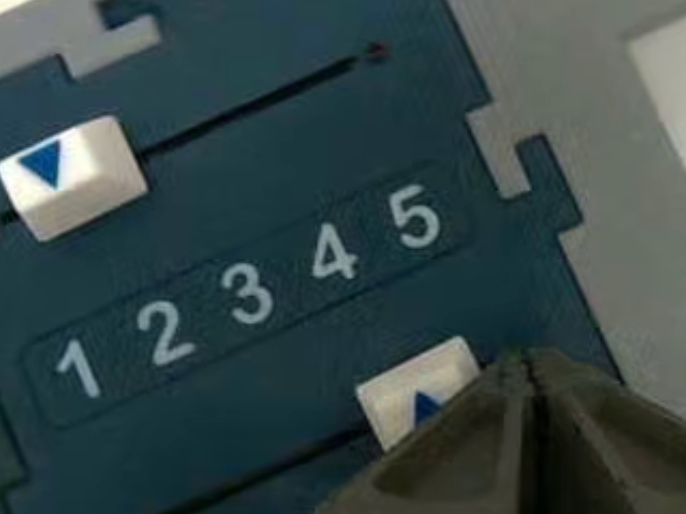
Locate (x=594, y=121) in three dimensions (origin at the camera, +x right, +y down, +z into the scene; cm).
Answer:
(4.2, -2.3, 15.0)

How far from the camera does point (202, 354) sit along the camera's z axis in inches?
6.07

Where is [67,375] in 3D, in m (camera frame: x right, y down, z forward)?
(-0.043, 0.019, 0.157)

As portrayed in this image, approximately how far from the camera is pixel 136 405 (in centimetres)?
15.5

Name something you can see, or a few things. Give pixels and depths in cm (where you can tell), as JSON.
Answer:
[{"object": "bottom slider", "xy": [412, 401]}, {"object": "twin white knob", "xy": [71, 174], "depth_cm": 14.3}]

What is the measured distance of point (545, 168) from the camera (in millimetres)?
150

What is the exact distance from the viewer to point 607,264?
0.148m

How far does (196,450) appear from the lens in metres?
0.154

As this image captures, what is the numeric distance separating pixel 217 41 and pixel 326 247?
0.039 metres

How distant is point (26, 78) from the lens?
0.159m

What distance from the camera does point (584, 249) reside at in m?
0.149

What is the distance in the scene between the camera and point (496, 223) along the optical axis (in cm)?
15.0

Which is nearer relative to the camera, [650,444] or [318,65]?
[650,444]

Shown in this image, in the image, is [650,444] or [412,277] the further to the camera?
[412,277]

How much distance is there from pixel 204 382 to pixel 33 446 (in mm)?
29

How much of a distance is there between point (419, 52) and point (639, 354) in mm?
62
